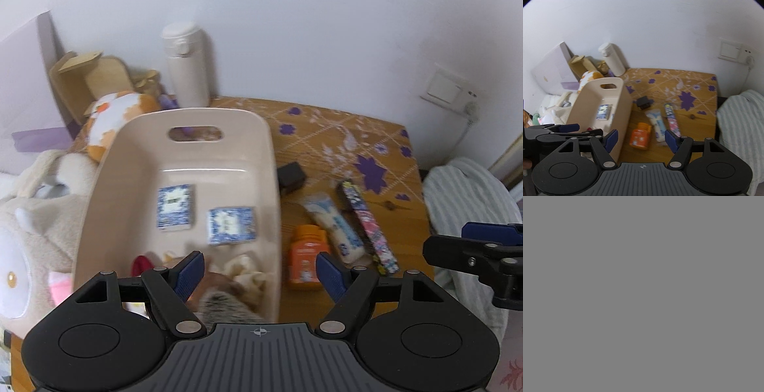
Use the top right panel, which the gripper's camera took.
the black block @ 643,102 physical width ... 4.5 cm
the orange bottle @ 640,135 est. width ... 5.6 cm
length estimate for the orange bottle @ 640,135 ... 8.1 cm
closer to viewer the black block @ 643,102 vs the container @ 619,113 ... the container
farthest of the white cylindrical flask @ 612,60 and the tube @ 657,123 ... the white cylindrical flask
